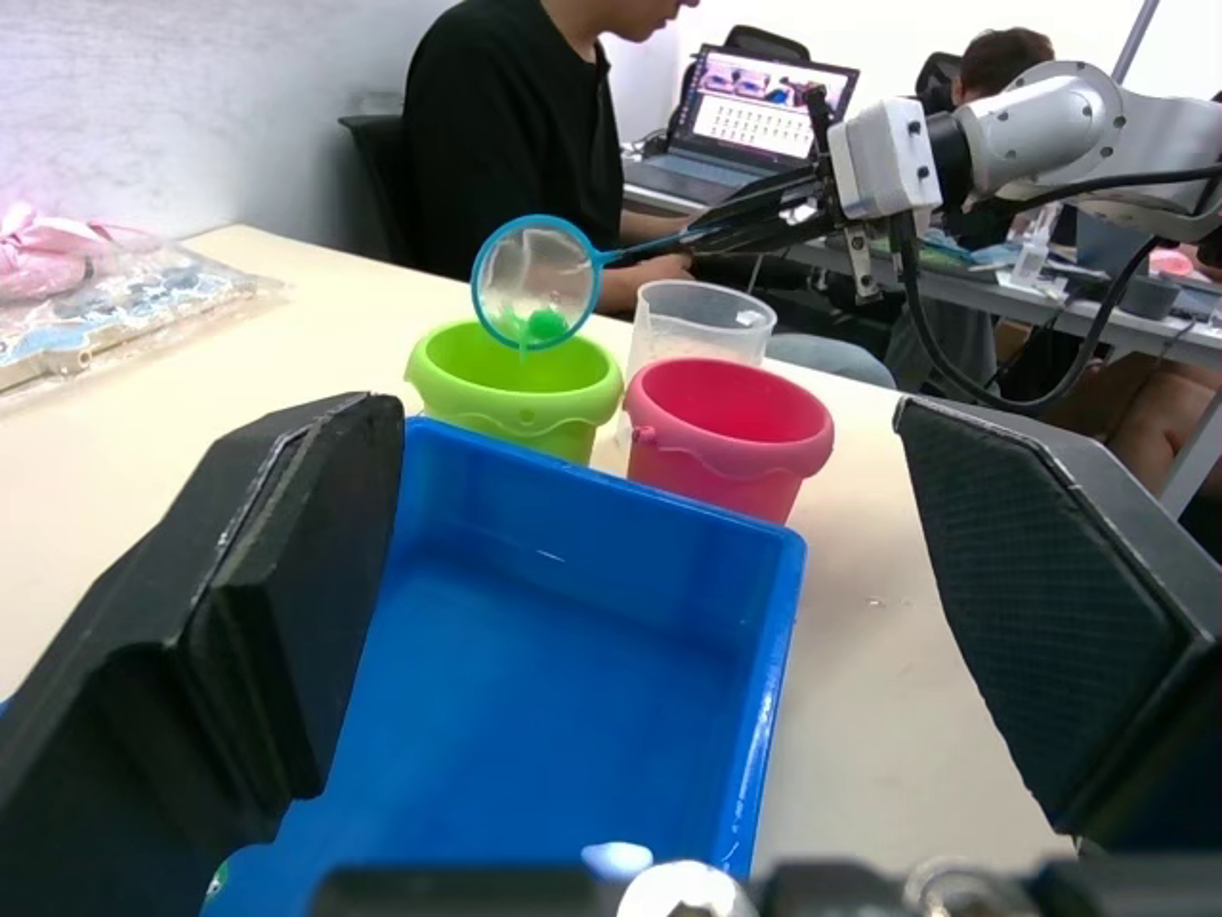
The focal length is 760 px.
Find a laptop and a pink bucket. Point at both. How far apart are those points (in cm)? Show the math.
Laptop: pixel (745, 132), depth ≈ 165.7 cm
Pink bucket: pixel (760, 425), depth ≈ 41.5 cm
Difference in the image plane ≈ 72.3 cm
Depth difference = 165.7 - 41.5 = 124.2 cm
Total distance = √(difference in the image plane² + depth difference²) = √(72.3² + 124.2²) = 143.7 cm
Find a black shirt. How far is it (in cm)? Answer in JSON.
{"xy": [510, 138], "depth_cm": 93.0}
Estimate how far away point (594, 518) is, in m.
0.338
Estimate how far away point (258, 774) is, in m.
0.065
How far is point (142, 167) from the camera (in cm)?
70.1
